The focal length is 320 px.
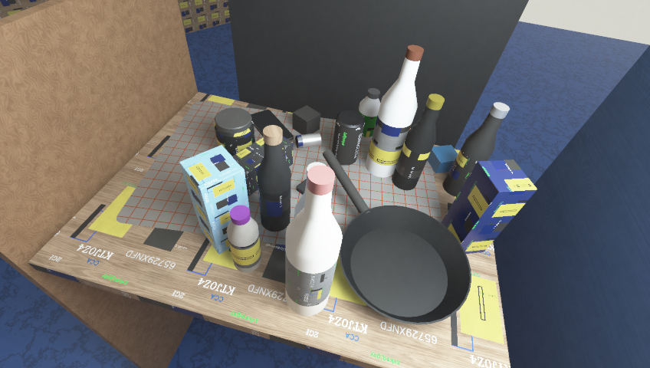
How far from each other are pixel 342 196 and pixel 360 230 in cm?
10.9

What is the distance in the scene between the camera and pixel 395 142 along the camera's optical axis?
2.317 feet

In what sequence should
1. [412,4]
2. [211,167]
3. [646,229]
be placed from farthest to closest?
1. [412,4]
2. [646,229]
3. [211,167]

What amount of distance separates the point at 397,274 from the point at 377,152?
0.277 m

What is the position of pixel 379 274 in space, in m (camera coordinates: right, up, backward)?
(0.102, -0.169, -0.602)

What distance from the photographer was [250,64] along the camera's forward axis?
45.77 inches

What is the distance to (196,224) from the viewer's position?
646 mm

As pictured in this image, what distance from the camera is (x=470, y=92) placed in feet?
3.421

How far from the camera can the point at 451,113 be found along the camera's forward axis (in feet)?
3.638

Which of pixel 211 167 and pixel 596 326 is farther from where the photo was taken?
pixel 596 326

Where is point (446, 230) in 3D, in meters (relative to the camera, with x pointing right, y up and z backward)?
(0.240, -0.092, -0.638)

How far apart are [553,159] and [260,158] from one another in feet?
7.915

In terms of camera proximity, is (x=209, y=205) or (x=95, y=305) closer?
(x=209, y=205)

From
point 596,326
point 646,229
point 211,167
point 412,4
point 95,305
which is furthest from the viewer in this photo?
point 412,4

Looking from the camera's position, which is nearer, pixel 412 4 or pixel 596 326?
pixel 596 326

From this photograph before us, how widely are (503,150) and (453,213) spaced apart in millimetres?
2010

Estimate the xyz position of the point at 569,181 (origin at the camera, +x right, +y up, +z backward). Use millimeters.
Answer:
(582, 6, -770)

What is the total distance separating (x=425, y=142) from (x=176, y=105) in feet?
2.194

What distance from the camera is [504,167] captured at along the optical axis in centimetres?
55.1

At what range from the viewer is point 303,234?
1.303 feet

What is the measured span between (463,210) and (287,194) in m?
0.330

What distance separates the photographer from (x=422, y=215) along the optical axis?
0.661 m

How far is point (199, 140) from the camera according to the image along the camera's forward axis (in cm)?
81.5
